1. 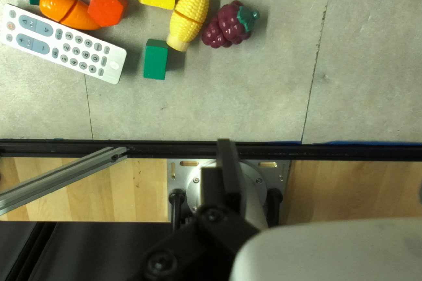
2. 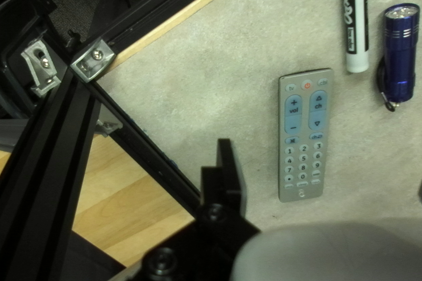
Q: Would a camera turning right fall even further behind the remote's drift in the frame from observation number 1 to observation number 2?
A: no
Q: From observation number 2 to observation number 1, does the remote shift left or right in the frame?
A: left
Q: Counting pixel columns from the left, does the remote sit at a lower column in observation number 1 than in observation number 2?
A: yes
